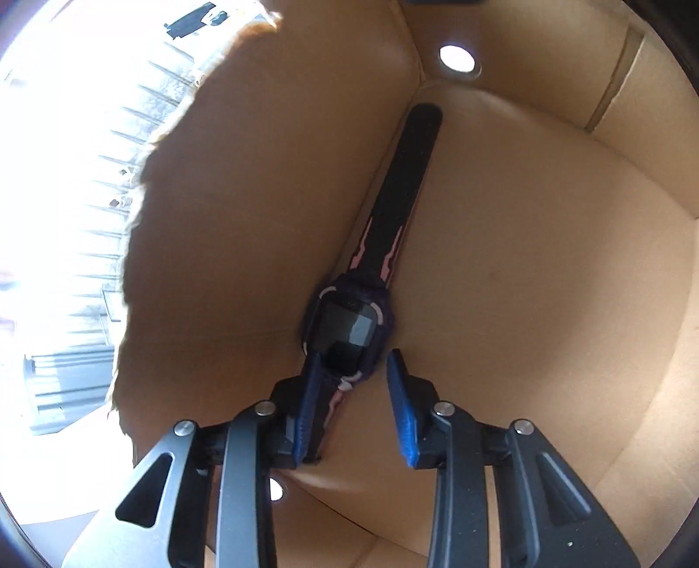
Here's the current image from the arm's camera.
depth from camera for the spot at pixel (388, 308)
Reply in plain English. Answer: The camera is separated from the spot at pixel (388, 308) by 0.145 m.
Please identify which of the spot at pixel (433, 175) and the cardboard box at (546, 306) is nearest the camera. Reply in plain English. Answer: In the depth comparison of the spot at pixel (433, 175) and the cardboard box at (546, 306), the closer one is the cardboard box at (546, 306).
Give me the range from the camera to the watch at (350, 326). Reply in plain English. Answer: Measured from the camera, the watch at (350, 326) is 0.146 m away.
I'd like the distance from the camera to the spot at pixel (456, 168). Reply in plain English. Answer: Looking through the camera, the spot at pixel (456, 168) is about 0.142 m away.
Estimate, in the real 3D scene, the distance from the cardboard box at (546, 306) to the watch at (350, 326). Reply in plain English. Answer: The distance from the cardboard box at (546, 306) to the watch at (350, 326) is 0.110 m.
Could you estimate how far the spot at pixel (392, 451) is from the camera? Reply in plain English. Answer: The spot at pixel (392, 451) appears at a camera distance of 0.146 m.
